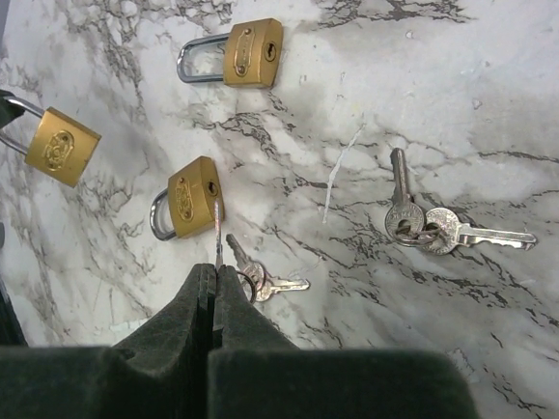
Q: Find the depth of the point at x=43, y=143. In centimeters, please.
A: Roughly 21.4 cm.
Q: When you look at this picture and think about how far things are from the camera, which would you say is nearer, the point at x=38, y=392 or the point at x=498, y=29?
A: The point at x=38, y=392.
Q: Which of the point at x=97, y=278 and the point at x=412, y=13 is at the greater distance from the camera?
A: The point at x=97, y=278.
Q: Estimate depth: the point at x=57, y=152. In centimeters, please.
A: Roughly 21.7 cm.
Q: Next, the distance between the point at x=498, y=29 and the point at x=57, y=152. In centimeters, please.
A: Roughly 20.6 cm.
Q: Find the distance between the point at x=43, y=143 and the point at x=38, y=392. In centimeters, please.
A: Roughly 22.0 cm.
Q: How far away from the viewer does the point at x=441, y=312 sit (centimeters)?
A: Roughly 14.8 cm.
